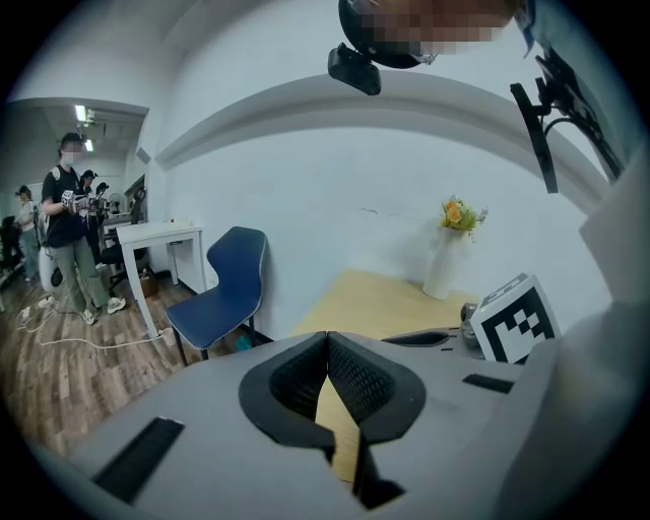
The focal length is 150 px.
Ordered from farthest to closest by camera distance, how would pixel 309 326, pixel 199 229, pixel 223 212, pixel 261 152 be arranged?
1. pixel 199 229
2. pixel 223 212
3. pixel 261 152
4. pixel 309 326

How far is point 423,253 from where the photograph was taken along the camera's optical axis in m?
0.572

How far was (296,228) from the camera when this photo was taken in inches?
29.72

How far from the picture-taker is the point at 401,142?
493 millimetres

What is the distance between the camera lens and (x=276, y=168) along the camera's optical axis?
71.4 centimetres

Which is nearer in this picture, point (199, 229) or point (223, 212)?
point (223, 212)

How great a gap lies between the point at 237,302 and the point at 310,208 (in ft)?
2.340

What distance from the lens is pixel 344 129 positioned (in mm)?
554

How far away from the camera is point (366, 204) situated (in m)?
0.611

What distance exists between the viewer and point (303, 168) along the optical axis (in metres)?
0.666

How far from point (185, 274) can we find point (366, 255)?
6.340 feet

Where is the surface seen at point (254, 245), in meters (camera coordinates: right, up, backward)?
(-0.394, 0.078, -0.807)

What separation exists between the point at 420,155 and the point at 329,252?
22.59 inches

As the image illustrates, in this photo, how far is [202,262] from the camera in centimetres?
118.3

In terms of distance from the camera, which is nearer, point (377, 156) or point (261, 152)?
point (377, 156)

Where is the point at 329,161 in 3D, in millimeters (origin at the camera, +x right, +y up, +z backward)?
(19, 435, -617)

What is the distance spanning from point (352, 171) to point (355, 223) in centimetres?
22.9

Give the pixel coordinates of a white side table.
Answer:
(155, 237)
